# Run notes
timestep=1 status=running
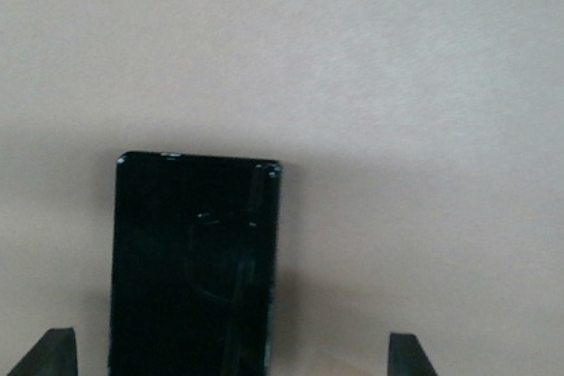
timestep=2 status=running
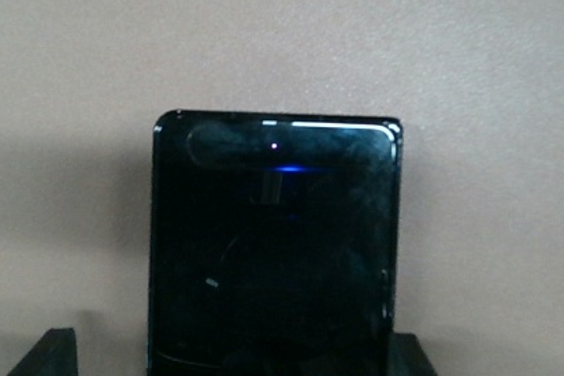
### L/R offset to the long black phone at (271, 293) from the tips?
0.4in right

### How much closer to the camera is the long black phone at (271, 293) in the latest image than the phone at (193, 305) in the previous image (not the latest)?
3.1in

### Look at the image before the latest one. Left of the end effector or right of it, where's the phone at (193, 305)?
left

